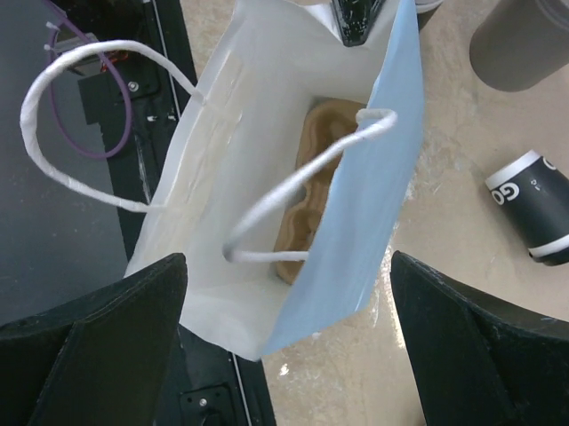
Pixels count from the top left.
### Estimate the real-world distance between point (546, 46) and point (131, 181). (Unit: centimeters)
They're about 51.3 centimeters apart.

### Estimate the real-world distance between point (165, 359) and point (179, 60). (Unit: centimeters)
They're about 47.2 centimeters apart.

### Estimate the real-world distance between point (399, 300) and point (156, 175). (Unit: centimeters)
They're about 42.7 centimeters apart.

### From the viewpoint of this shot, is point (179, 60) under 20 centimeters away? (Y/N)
N

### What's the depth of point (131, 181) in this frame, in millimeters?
Around 486 millimeters.

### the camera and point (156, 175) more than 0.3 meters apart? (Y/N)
Y

